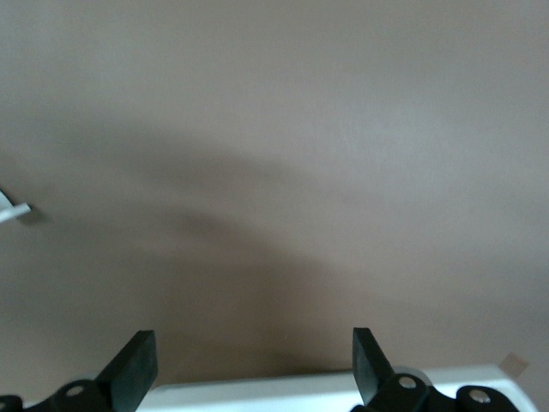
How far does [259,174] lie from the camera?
1.126 feet

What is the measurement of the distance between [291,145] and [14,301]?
0.352 metres

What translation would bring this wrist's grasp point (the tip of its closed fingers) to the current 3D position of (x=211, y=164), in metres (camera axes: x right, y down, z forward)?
(-0.057, -0.109, 0.177)

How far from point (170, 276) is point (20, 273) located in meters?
0.164

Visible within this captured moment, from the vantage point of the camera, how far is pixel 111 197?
1.136ft

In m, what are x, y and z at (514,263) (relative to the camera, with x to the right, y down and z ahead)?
(0.263, 0.060, 0.365)

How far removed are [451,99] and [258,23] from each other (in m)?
0.205

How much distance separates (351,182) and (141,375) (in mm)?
267

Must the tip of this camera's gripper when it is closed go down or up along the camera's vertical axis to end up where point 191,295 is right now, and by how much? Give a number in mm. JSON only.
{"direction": "down", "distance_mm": 33}

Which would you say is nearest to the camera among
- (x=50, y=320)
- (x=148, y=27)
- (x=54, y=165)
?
(x=148, y=27)

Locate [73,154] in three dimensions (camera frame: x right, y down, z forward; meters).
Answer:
(-0.208, -0.057, 0.337)

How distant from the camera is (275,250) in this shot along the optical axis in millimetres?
359

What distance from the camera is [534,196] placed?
350 mm

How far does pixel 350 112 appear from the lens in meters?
0.332

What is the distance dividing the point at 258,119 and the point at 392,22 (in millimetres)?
158

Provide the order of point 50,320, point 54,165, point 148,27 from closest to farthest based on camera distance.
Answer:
point 148,27, point 54,165, point 50,320

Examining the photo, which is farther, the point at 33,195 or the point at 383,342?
the point at 383,342

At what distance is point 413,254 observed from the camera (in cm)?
36.2

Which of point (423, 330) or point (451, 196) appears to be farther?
point (423, 330)

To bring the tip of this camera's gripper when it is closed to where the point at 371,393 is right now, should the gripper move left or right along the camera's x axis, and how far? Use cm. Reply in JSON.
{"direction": "right", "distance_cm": 4.4}

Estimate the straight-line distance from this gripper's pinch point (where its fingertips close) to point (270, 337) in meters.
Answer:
0.231

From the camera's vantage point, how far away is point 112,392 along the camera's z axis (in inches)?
4.43

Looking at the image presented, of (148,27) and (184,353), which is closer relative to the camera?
(148,27)

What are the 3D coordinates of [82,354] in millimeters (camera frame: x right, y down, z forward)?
(-225, 168, 382)

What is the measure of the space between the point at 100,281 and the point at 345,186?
0.285 m

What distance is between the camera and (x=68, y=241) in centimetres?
35.5

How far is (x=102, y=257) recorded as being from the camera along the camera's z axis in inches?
14.12
